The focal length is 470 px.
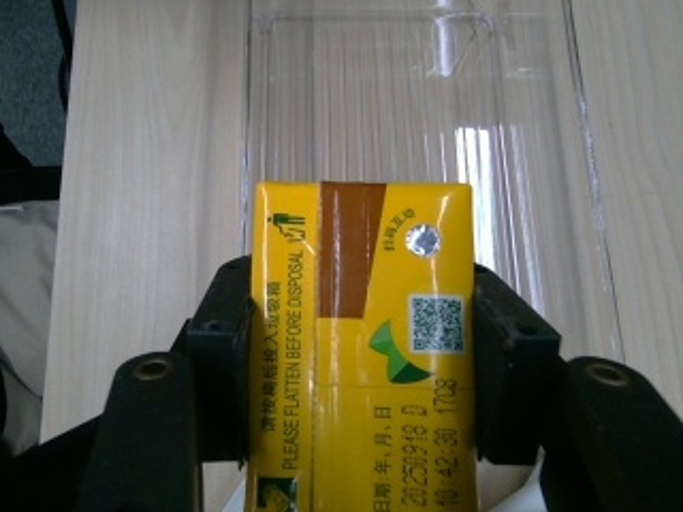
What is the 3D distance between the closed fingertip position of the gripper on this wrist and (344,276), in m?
0.043

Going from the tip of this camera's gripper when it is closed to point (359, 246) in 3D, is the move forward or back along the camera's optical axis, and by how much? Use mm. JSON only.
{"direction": "back", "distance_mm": 41}

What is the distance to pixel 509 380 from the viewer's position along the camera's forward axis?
0.216 feet

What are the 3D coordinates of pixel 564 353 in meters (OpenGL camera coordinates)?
(0.126, -0.055, -0.272)

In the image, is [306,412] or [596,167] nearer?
[306,412]

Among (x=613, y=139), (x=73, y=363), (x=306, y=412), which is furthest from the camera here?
(x=613, y=139)

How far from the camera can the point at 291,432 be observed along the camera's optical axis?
0.068 m

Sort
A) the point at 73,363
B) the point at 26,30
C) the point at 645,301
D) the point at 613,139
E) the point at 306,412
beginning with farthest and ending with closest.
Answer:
1. the point at 26,30
2. the point at 613,139
3. the point at 645,301
4. the point at 73,363
5. the point at 306,412

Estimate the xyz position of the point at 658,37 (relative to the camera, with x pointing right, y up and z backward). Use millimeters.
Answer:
(212, 147, -327)

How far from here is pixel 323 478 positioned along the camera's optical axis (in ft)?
0.221

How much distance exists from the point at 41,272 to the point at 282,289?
34.5cm

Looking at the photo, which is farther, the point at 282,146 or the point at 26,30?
the point at 26,30

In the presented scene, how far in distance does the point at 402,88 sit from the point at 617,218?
0.155m

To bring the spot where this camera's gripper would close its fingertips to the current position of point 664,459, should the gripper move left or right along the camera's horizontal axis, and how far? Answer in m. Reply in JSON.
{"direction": "right", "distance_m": 0.034}

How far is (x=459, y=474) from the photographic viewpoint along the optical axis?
70mm

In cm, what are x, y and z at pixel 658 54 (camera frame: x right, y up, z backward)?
(21.0, 13.4, -32.4)

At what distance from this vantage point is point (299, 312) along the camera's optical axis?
69 mm

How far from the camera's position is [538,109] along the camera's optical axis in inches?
12.10

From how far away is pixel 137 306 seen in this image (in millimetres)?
258

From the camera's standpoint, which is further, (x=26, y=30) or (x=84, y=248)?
(x=26, y=30)

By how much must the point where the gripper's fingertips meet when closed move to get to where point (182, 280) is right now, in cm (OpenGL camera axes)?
(-9.2, -0.8, -15.1)

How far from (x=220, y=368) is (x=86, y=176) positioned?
25.9cm

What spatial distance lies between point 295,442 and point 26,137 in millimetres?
1121

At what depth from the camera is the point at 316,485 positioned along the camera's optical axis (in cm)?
6.7

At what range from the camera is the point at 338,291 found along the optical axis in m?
0.070

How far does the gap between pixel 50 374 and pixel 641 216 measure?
360 millimetres
